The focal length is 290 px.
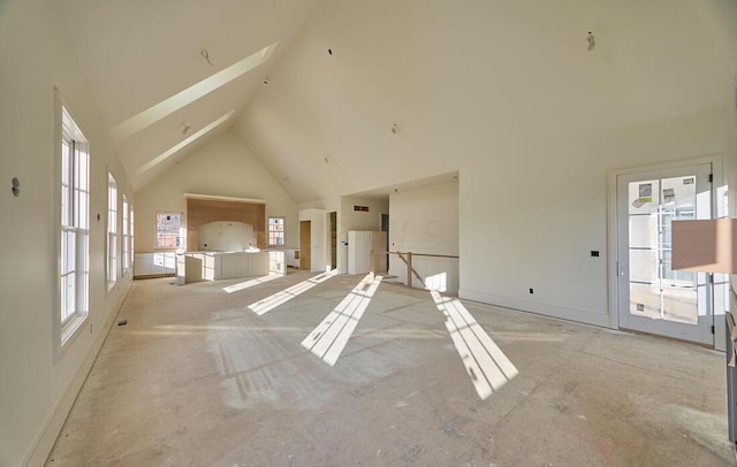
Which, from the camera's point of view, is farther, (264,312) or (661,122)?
(264,312)

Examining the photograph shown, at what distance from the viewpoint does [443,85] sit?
185 inches

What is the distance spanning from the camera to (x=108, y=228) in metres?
4.59

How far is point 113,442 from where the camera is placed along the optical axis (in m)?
1.91

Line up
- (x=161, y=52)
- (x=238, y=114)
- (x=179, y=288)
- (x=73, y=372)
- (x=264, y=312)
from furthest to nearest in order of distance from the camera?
1. (x=238, y=114)
2. (x=179, y=288)
3. (x=264, y=312)
4. (x=161, y=52)
5. (x=73, y=372)

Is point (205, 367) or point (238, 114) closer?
point (205, 367)

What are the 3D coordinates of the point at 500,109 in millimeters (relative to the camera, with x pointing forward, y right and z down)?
(4605, 2061, -1935)

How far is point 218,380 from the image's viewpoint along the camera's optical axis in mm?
2734

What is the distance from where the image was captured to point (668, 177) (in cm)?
368

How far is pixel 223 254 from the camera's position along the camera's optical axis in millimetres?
8672

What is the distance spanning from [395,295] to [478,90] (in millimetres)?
4241

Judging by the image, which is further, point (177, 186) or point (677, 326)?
point (177, 186)

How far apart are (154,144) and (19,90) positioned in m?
4.72

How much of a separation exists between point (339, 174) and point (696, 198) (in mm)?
7234

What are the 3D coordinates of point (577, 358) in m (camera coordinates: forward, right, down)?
(3.18, 2.25, 1.35)

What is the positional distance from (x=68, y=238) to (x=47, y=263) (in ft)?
3.68

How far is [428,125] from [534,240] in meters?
2.76

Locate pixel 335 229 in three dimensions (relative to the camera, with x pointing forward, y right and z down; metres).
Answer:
(10.62, -1.18, -0.15)

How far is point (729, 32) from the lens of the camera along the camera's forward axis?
2654 millimetres

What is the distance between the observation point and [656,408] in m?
2.27

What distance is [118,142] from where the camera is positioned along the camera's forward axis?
4535mm

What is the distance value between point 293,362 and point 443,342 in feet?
6.01

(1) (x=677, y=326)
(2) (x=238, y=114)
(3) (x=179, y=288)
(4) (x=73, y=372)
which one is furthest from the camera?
(2) (x=238, y=114)
